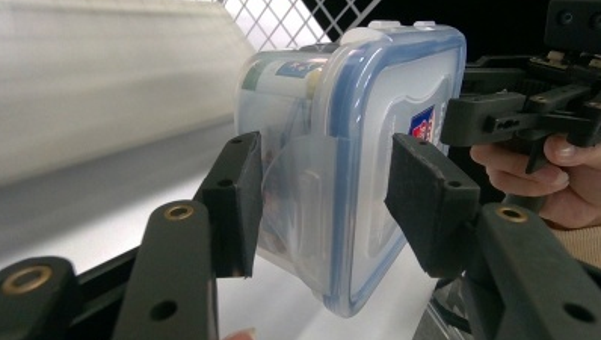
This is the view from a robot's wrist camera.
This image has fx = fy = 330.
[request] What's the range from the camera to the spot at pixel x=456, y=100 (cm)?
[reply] About 15.4 centimetres.
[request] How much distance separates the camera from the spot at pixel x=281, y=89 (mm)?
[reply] Depth: 109 millimetres.
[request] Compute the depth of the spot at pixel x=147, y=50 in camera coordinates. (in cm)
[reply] Roughly 31.5 centimetres from the viewpoint.
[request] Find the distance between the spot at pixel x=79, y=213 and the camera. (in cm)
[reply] I'd say 21.7 centimetres.
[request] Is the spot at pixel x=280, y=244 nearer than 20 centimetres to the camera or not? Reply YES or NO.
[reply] YES
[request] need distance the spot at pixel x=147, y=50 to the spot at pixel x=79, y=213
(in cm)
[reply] I get 17.4 centimetres.
